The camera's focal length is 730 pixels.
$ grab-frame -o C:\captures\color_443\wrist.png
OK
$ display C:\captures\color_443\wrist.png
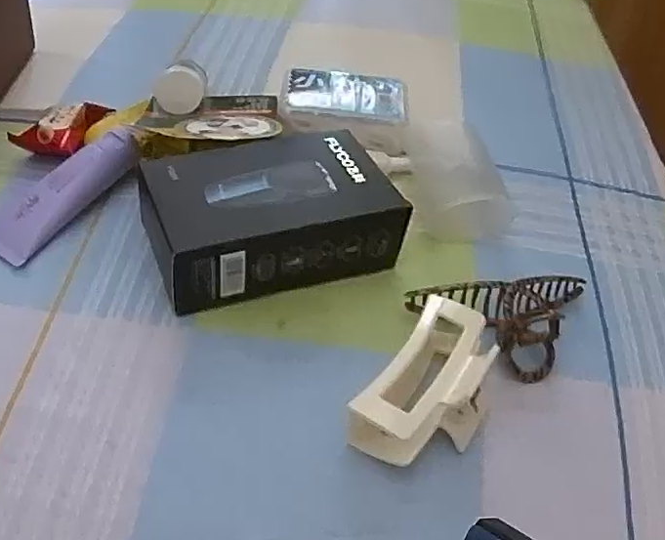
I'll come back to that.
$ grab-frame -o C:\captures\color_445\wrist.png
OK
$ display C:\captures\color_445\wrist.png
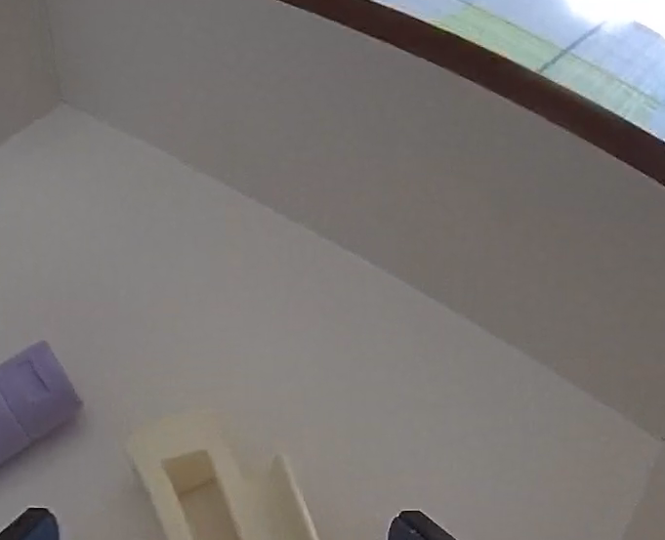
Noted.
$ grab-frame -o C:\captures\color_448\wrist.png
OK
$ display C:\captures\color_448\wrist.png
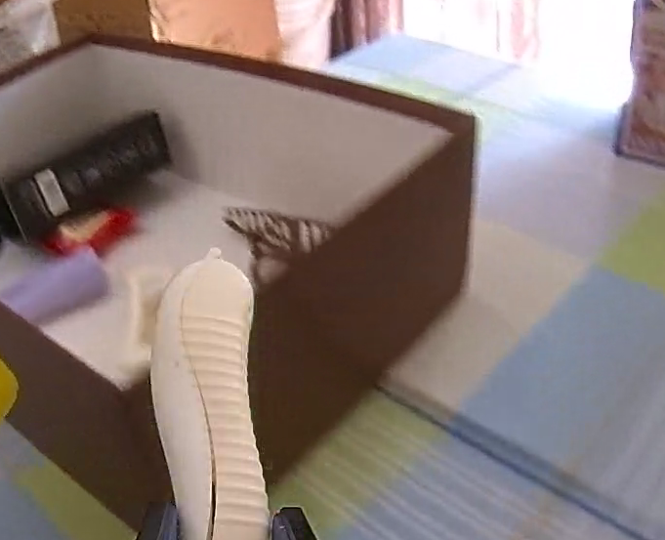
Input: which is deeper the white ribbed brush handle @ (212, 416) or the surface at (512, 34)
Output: the surface at (512, 34)
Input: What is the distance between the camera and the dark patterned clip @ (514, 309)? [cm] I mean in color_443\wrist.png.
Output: around 36.7 centimetres
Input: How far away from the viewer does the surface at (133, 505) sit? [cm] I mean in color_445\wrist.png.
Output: around 22.8 centimetres
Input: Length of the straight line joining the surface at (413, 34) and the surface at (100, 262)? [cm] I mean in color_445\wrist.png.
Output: around 15.8 centimetres
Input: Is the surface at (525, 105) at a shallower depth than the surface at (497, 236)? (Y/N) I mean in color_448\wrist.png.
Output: N
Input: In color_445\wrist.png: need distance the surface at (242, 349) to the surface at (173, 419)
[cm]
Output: around 5.4 centimetres
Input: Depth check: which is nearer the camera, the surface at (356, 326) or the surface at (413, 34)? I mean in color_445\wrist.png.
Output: the surface at (413, 34)
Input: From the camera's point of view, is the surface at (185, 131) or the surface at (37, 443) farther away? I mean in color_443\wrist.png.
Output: the surface at (185, 131)
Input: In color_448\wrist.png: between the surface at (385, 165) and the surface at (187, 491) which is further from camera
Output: the surface at (385, 165)
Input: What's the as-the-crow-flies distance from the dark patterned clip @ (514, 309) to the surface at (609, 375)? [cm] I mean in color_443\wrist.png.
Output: around 6.7 centimetres
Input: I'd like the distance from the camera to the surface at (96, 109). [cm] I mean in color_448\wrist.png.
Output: around 57.4 centimetres
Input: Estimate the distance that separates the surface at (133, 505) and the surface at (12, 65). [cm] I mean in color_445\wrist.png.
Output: around 21.9 centimetres
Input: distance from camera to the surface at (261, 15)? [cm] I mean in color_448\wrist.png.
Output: around 147.2 centimetres
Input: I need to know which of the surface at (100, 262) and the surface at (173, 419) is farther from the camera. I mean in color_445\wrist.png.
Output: the surface at (100, 262)
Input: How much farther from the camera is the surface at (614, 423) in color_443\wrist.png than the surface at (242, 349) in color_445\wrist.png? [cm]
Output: 7.4 centimetres
